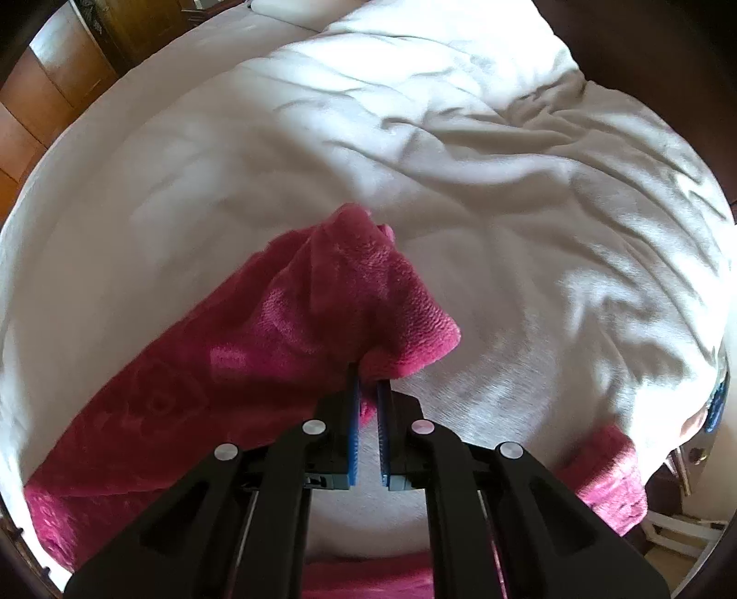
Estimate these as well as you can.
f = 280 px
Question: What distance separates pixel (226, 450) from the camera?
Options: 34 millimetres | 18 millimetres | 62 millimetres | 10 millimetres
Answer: 62 millimetres

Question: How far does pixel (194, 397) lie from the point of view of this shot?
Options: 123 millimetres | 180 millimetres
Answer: 123 millimetres

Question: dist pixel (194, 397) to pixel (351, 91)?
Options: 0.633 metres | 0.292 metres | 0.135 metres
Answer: 0.292 metres

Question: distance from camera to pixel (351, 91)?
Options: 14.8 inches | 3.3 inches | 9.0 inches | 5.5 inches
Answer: 9.0 inches

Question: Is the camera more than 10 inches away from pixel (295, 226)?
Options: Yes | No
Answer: No

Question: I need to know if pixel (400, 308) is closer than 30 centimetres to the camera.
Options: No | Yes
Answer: Yes

